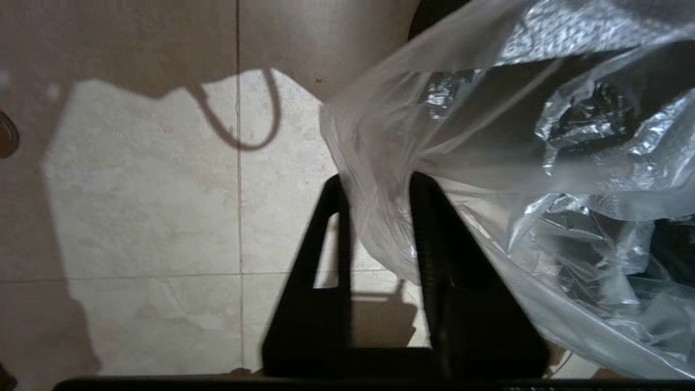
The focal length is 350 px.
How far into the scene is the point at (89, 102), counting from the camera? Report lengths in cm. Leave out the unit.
32.2

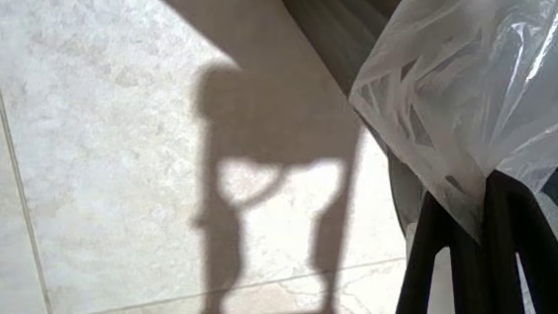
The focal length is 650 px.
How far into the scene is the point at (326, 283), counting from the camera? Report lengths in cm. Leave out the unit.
59.4

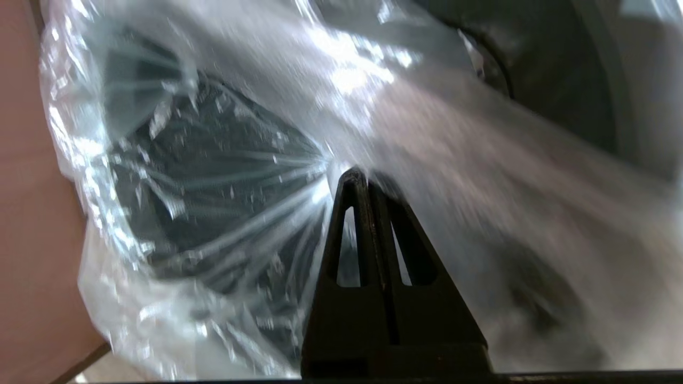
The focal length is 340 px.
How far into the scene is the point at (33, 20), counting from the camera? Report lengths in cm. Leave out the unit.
50.0

